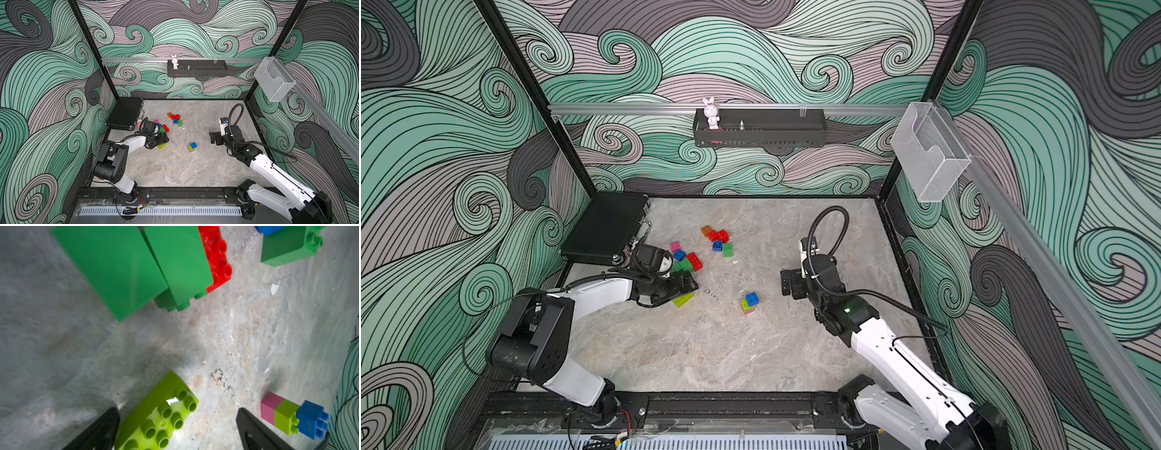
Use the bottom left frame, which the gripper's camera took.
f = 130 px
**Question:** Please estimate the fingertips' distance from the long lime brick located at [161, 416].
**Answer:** 12 mm from the fingertips.

